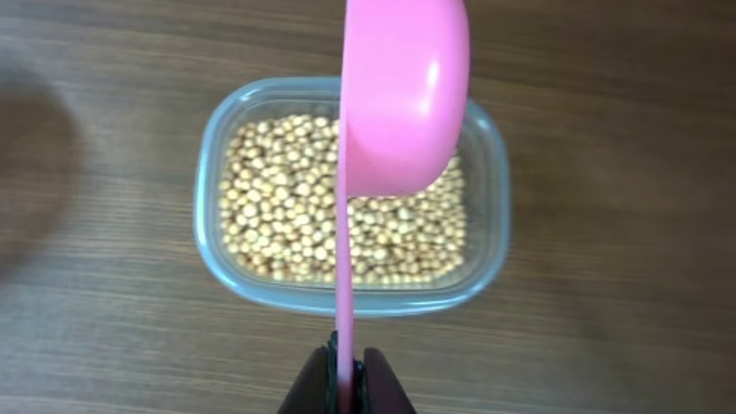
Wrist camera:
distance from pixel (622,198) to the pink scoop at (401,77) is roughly 29.9 cm
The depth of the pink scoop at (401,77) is 10.5 cm.
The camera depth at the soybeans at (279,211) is 24.9 cm.
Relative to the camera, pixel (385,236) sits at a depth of 27.2 cm.
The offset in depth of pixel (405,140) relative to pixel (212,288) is -18.8 cm.
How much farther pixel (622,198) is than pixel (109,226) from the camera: 5.4 cm.
